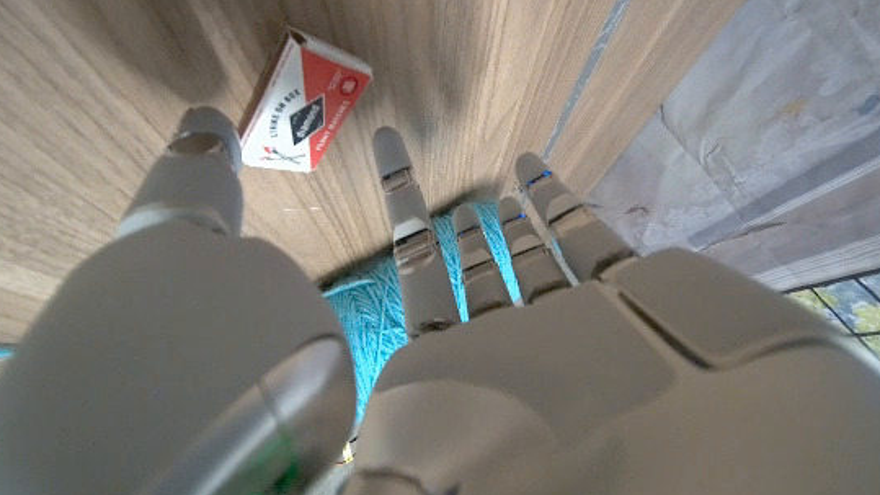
Grasp planning: width of the box at 306,102?
(A) 2.0 centimeters
(B) 1.1 centimeters
(C) 6.5 centimeters
(D) 3.6 centimeters
D
What's your best estimate of how long the box at 306,102 is?
(A) 24.9 centimeters
(B) 5.6 centimeters
(C) 11.8 centimeters
(D) 2.7 centimeters
B
The box at 306,102 is how far from the camera?
(A) 62.2 centimeters
(B) 29.8 centimeters
(C) 129.6 centimeters
(D) 14.3 centimeters
D
